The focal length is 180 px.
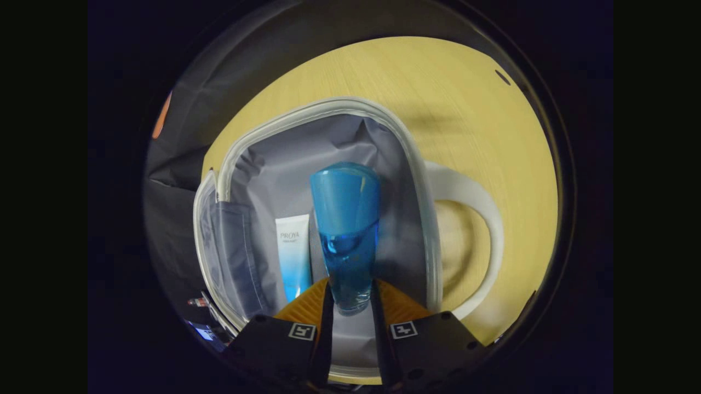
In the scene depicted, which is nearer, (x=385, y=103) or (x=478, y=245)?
(x=478, y=245)

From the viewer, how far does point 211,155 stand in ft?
1.10

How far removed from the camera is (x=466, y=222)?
0.16m

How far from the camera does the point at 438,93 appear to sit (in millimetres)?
184

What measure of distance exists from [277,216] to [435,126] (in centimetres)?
24.7

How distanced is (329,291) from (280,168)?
7.20 inches

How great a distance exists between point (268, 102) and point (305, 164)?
0.27 m

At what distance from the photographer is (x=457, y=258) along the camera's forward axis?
0.513ft

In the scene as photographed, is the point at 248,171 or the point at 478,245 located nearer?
the point at 478,245

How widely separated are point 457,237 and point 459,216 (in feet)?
0.09

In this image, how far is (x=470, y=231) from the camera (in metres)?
0.16

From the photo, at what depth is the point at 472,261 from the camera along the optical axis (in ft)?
0.49

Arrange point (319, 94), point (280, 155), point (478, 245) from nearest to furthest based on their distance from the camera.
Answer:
1. point (478, 245)
2. point (280, 155)
3. point (319, 94)

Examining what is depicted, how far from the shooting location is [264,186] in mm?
223

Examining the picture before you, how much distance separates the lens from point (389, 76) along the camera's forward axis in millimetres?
210

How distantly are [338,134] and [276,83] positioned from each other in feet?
1.10

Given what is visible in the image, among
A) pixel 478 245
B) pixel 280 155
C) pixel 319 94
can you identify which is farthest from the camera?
pixel 319 94

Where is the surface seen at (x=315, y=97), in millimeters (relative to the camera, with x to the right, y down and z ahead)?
(-66, -210, 254)

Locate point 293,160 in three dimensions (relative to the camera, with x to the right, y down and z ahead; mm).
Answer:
(-75, -58, 209)

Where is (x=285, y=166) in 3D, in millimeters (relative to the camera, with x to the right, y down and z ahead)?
(-88, -52, 214)

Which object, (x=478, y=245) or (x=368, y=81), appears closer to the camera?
(x=478, y=245)

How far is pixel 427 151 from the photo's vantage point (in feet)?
0.61

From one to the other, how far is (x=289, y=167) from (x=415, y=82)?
243 millimetres
